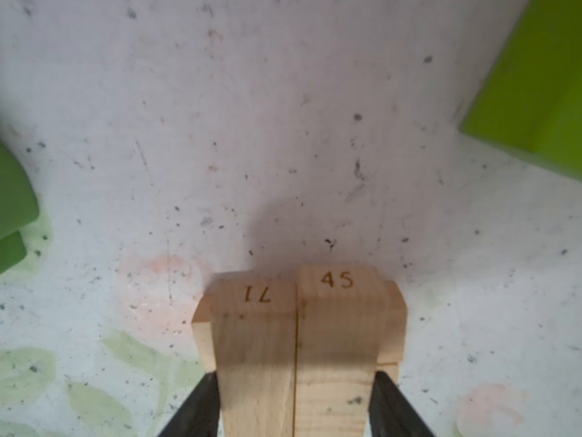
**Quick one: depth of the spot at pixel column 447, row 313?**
The depth is 11.3 cm.

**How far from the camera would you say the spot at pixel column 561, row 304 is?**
11.0 cm from the camera.

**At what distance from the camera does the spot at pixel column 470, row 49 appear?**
It's about 7.8 cm away.

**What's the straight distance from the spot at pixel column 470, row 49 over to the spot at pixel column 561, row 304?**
Around 10.1 cm.

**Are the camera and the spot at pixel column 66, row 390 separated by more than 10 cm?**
yes

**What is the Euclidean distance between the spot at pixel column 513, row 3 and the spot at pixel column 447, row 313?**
It comes to 9.6 cm.

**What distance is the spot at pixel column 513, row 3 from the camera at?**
It's 7.4 cm away.

